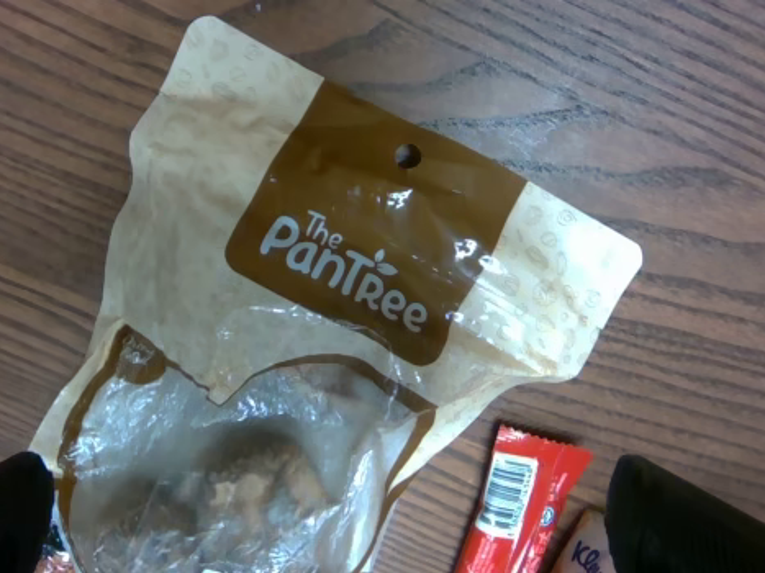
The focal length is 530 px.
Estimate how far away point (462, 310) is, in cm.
15.7
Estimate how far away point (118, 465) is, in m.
0.189
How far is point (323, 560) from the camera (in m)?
0.181
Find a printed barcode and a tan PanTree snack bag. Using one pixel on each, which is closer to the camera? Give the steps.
Printed barcode: at (511, 473), depth ≈ 18.9 cm
Tan PanTree snack bag: at (356, 280), depth ≈ 15.4 cm
Compare the depths: 15.4 < 18.9
Answer: tan PanTree snack bag
